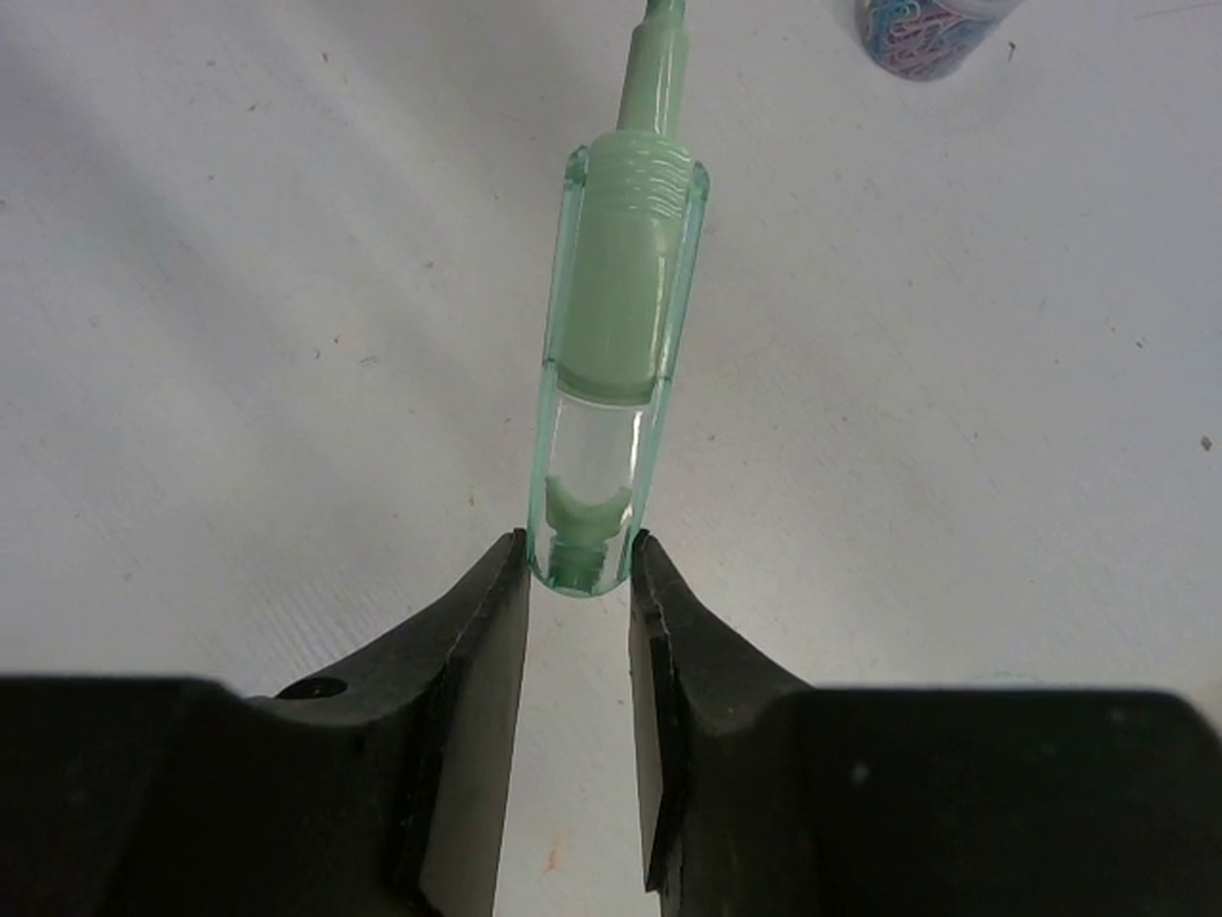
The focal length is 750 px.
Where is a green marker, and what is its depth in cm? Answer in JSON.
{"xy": [634, 190], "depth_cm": 13.3}
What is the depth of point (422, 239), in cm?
29.6
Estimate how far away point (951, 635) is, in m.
0.314
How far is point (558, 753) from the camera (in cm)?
28.3
